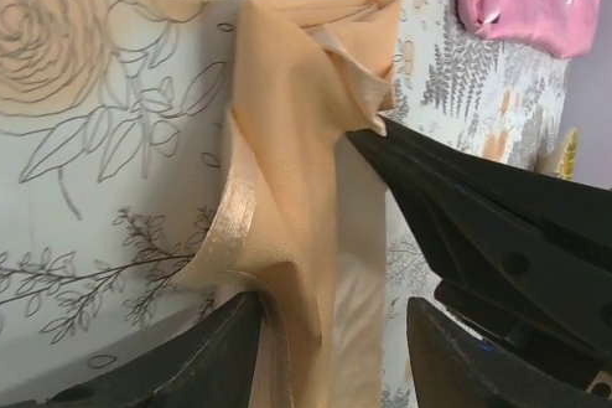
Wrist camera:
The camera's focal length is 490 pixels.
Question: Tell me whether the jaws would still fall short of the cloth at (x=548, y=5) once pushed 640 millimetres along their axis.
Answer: No

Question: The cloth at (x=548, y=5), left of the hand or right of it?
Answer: right

